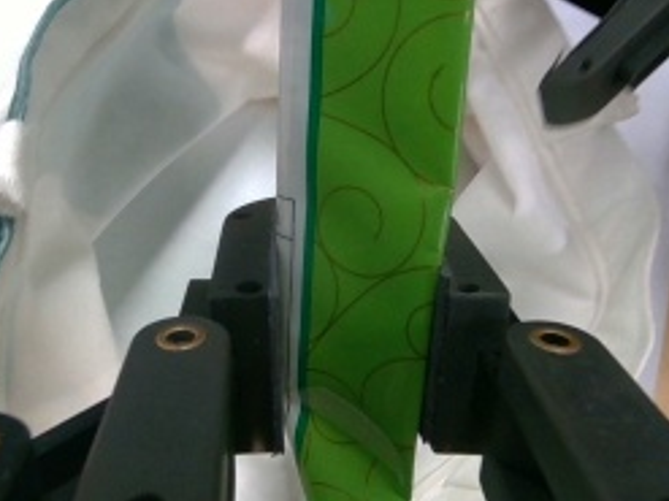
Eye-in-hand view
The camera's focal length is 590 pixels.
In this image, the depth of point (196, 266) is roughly 25.6 cm.
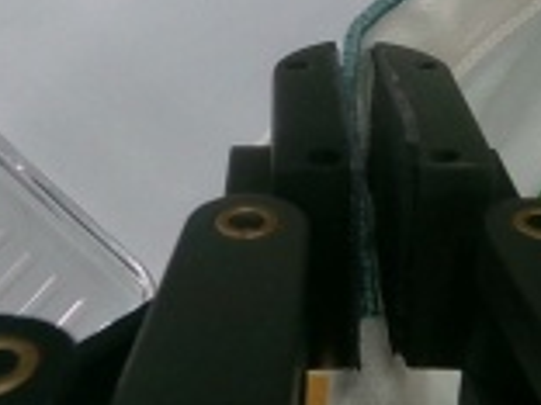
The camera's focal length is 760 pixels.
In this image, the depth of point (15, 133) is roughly 22.1 cm.
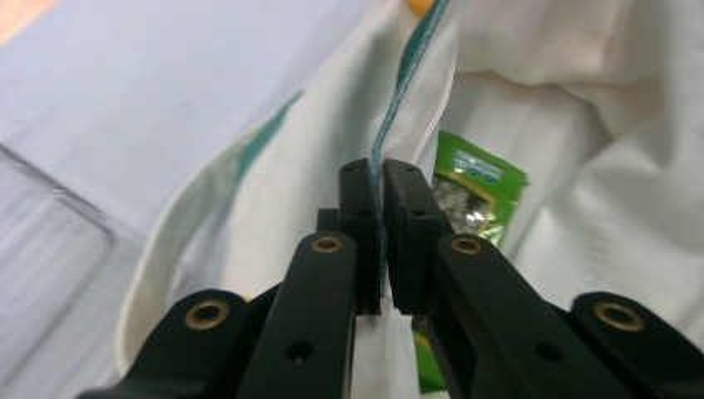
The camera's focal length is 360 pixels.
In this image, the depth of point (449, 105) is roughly 24.9 cm.
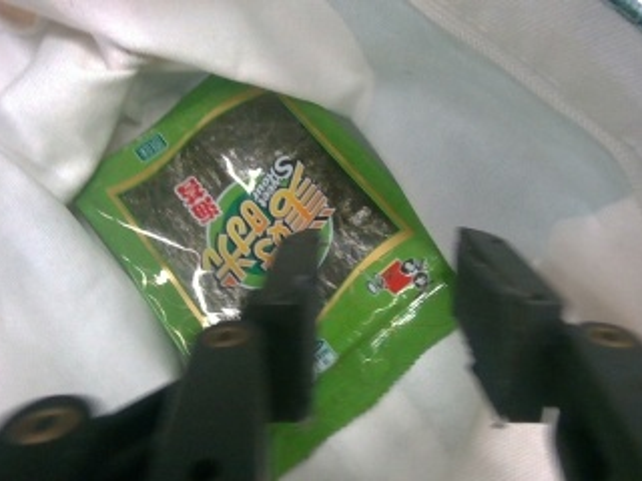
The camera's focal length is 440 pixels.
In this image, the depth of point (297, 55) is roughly 16.8 cm.
